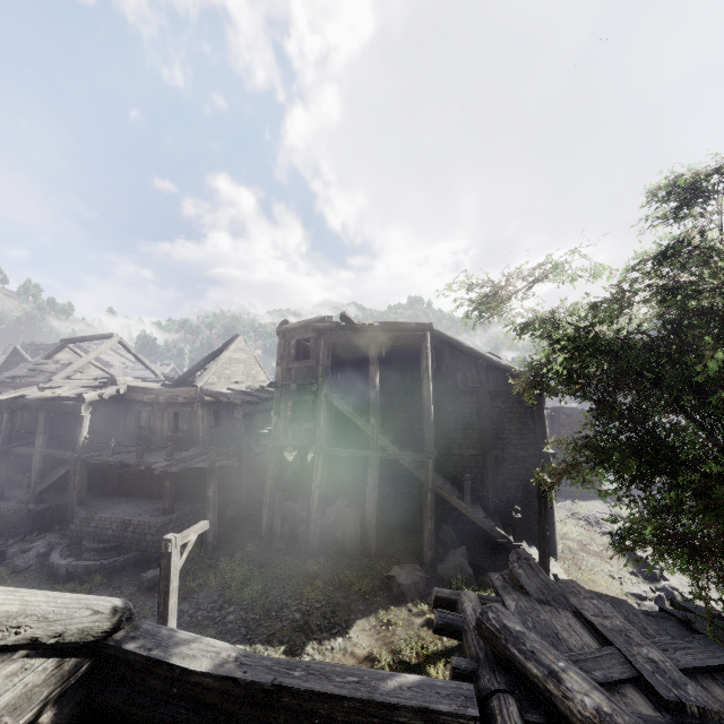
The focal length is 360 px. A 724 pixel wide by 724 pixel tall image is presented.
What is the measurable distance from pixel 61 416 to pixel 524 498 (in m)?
24.4

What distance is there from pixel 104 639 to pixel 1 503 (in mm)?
19521

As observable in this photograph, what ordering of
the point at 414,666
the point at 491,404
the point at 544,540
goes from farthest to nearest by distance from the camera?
the point at 491,404 → the point at 544,540 → the point at 414,666

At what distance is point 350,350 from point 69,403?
13726mm

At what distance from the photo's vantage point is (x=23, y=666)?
3.18m

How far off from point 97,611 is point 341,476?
1433 cm

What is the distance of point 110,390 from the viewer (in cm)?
1848

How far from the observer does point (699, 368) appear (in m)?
5.72

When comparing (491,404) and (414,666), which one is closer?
(414,666)

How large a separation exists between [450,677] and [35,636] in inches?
164

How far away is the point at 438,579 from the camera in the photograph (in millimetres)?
13727

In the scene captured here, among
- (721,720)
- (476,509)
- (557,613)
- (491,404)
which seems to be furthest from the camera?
(491,404)

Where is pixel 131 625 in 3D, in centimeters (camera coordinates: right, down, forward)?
(-266, 304, 419)

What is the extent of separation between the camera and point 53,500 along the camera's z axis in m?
17.9

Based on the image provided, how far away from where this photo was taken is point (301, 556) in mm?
14977

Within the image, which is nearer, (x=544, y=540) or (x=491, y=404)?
(x=544, y=540)

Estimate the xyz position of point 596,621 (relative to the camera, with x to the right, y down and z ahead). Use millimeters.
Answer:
(3209, 3550, 4949)

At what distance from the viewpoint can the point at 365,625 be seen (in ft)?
38.2

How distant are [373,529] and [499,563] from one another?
5356 millimetres

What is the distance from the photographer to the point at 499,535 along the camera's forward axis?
46.5 ft

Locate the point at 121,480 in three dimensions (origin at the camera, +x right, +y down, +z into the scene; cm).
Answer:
(-1257, 618, 1892)

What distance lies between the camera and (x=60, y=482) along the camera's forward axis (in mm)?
18500

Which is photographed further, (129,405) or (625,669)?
(129,405)
